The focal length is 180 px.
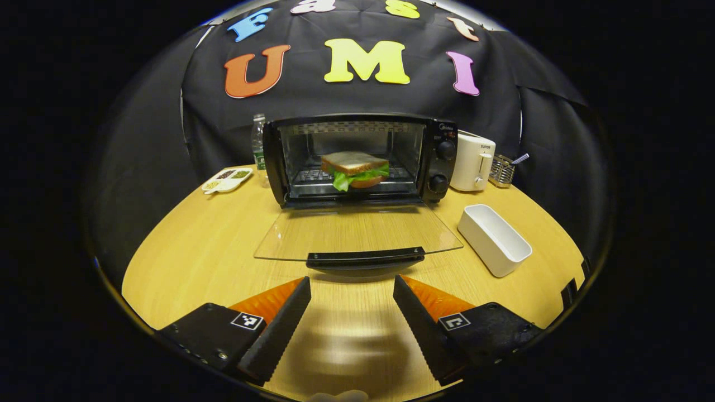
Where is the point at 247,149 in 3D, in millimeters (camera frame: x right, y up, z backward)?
(-440, 256, -594)

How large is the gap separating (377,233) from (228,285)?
0.787 ft

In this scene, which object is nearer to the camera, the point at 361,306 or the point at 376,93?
the point at 361,306

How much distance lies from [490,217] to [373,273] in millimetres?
230

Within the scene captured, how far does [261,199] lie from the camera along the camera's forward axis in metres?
0.37

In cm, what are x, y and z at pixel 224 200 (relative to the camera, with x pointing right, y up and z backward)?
(-33.0, 1.4, -36.2)

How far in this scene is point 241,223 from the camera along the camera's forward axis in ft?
0.96

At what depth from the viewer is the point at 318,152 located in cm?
45.7

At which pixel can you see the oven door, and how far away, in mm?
(357,231), 274 mm

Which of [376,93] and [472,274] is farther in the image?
[376,93]

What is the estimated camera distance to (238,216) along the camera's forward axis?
30.8 cm

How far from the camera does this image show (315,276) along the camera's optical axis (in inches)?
8.02

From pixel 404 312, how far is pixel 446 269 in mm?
125

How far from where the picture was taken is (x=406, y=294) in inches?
4.38

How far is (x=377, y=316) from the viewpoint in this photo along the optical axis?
0.506 ft

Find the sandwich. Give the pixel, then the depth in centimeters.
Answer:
(354, 168), 28.5 centimeters

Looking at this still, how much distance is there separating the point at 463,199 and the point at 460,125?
50.7 cm

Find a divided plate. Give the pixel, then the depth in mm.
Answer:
(225, 179), 426 mm

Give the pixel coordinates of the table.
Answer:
(184,245)

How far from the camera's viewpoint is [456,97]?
1.758 feet

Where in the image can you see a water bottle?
(258, 139)
